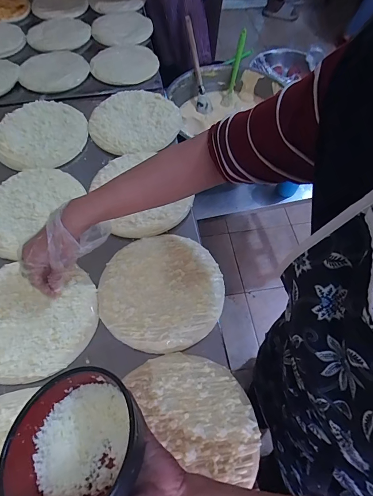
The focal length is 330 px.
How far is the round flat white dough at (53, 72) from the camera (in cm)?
96.9
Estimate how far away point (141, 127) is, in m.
0.722
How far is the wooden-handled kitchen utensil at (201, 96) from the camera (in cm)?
100.7
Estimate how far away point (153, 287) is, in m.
0.528
